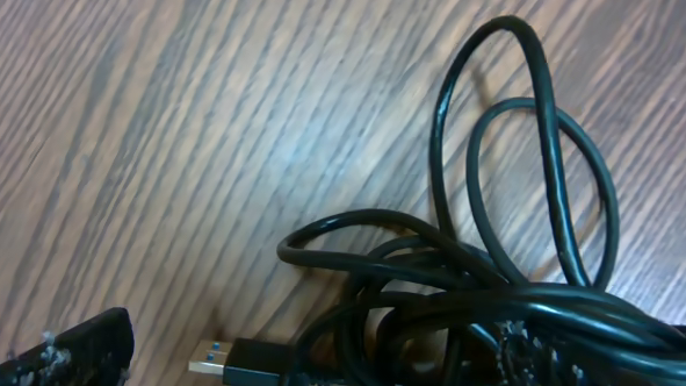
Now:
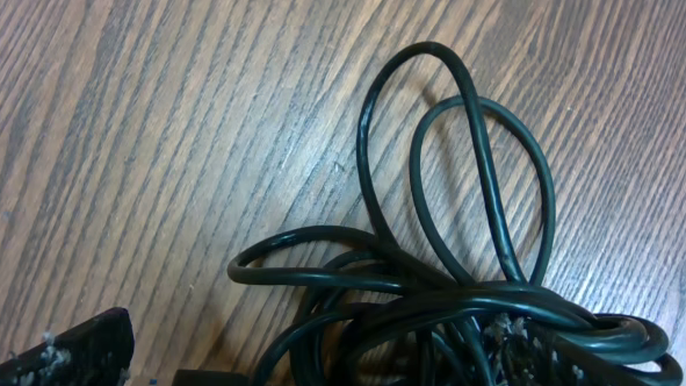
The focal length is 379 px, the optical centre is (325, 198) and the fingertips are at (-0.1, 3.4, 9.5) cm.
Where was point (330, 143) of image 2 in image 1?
[414, 116]
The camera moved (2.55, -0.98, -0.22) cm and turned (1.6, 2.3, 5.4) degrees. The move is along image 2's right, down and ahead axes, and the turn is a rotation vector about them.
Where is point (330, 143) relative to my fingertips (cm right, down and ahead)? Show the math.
Match in image 1: (414, 116)
Lens distortion: small
Corrected for the turn = (414, 116) rotated by (-1.6, -2.3, -5.4) degrees = (390, 120)
Parallax in x = 390 − 330 = 60 px
Pixels from centre = 390 − 325 = 65 px
Depth = (focal length × move right − pixels from centre × move ahead) / parallax = (379 × 2.55 − 65 × (-0.22)) / 60 = (966.45 − (-14.3)) / 60 = 980.75 / 60 = 16.3 cm
Right of the camera = (x − centre x) × depth / focal length = (330 − 325) × 16.3 / 379 = 0.2 cm
Down from the camera = (y − centre y) × depth / focal length = (143 − 198) × 16.3 / 379 = -2.4 cm
Offset = (right, down, depth) − fingertips = (0.2, -2.4, 16.3) − (-0.1, 3.4, 9.5) = (0.3, -5.8, 6.8) cm
Between the fingers? no
